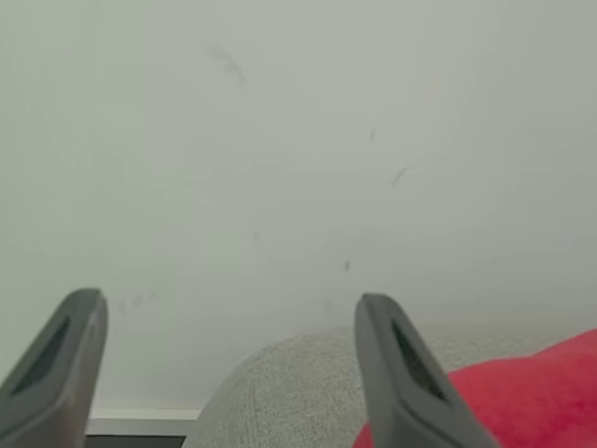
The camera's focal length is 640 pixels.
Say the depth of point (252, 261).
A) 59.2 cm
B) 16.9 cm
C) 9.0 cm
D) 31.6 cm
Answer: A)
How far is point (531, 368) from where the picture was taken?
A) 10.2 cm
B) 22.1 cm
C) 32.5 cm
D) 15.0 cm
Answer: B)
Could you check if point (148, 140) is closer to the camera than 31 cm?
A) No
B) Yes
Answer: A)
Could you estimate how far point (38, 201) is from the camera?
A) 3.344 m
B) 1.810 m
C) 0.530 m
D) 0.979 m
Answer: C)
